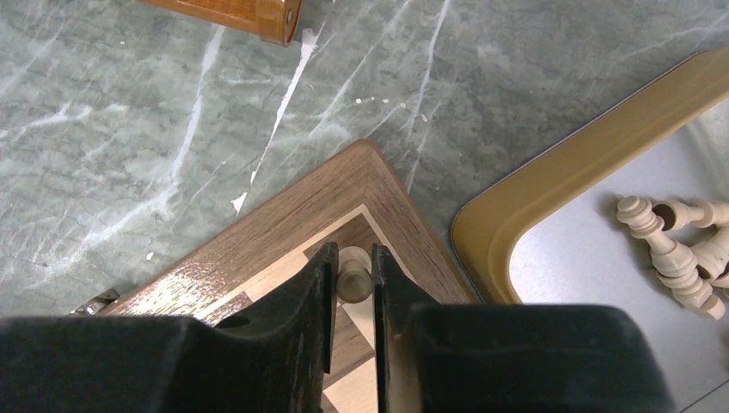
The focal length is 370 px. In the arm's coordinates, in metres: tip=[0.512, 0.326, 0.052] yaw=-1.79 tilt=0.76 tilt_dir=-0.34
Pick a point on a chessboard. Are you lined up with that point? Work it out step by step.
Chessboard: pixel (347, 206)
Spot straight below the gripper: (357, 251)
Gap right in the picture ≈ -0.003 m
Gap up in the picture ≈ 0.016 m
Picture right, in the arm's axes = (cos(yaw), sin(yaw)) = (cos(-1.79), sin(-1.79)) = (-0.217, -0.976)
Picture up, in the arm's axes = (-sin(yaw), cos(yaw)) = (0.976, -0.217)
Move = gap right · picture right + gap up · picture up = -0.003 · (-0.217, -0.976) + 0.016 · (0.976, -0.217) = (0.016, -0.001) m
Goal = tip + move = (0.512, 0.326) + (0.016, -0.001) = (0.528, 0.325) m
Length of the move = √(0.016² + (-0.001)²) = 0.016 m
Lined up (within 0.02 m)? 0.016 < 0.02, so yes
